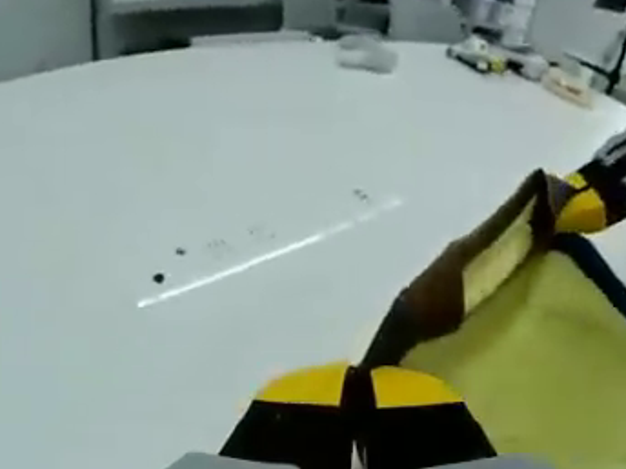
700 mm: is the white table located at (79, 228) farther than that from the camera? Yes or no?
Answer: No
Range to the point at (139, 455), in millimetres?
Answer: 183 mm
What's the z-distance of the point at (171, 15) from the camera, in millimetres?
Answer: 1914 mm
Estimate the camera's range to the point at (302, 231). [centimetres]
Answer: 35.3 cm
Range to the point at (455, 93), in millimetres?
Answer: 756 mm
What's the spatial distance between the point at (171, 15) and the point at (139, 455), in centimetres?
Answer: 234.9 cm
